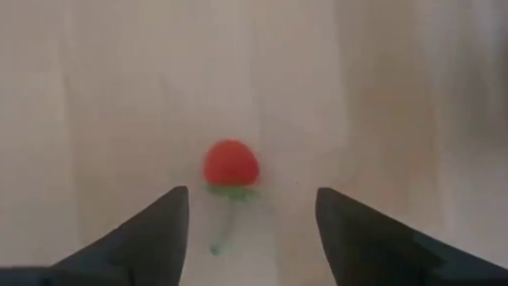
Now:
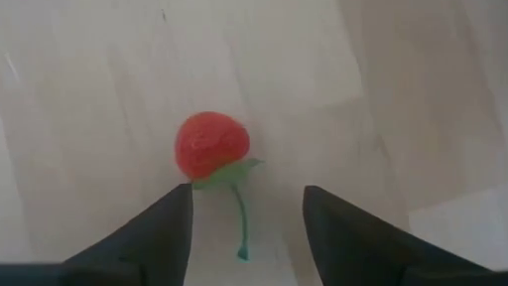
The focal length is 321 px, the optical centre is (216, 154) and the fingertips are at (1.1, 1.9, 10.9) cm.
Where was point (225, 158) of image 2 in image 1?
[239, 181]
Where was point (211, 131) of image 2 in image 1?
[232, 159]
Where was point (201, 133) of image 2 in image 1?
[225, 159]
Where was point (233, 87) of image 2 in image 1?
[253, 121]
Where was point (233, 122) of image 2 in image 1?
[250, 154]
